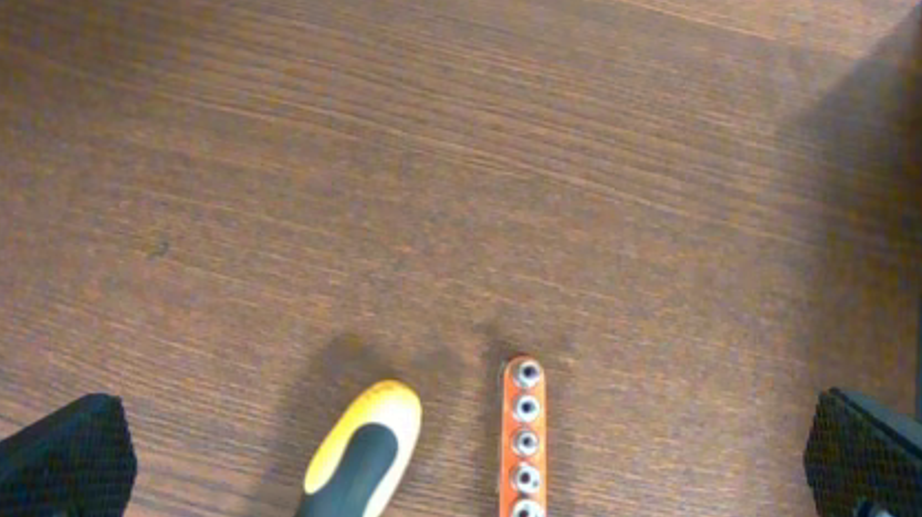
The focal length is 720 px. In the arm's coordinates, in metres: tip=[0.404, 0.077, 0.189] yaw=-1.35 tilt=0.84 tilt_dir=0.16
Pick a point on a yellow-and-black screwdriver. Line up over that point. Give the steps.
Yellow-and-black screwdriver: pixel (357, 465)
Where the gripper would land: (436, 450)
Error right in the picture ≈ -0.028 m
Error up in the picture ≈ -0.005 m
Picture right, in the arm's axes = (cos(yaw), sin(yaw)) = (cos(-1.35), sin(-1.35)) = (0.219, -0.976)
Picture up, in the arm's axes = (-sin(yaw), cos(yaw)) = (0.976, 0.219)
Move = error right × picture right + error up × picture up = -0.028 × (0.219, -0.976) + (-0.005) × (0.976, 0.219) = (-0.011, 0.026) m
Target = tip + move = (0.404, 0.077) + (-0.011, 0.026) = (0.393, 0.103) m
Distance to move = √((-0.011)² + 0.026²) = 0.028 m
Already lined up (within 0.02 m)? 0.028 ≥ 0.02, so no
